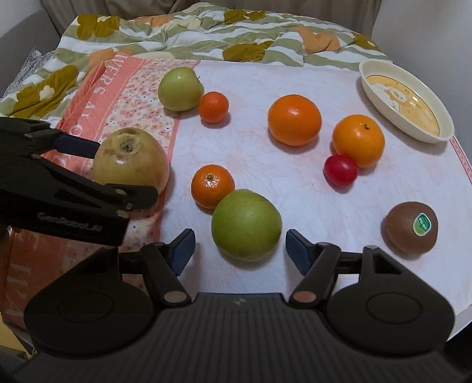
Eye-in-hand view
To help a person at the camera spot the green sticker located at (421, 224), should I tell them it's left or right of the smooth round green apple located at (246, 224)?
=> right
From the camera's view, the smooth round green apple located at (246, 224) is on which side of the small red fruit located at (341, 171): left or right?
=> left
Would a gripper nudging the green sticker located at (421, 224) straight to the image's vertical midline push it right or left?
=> left
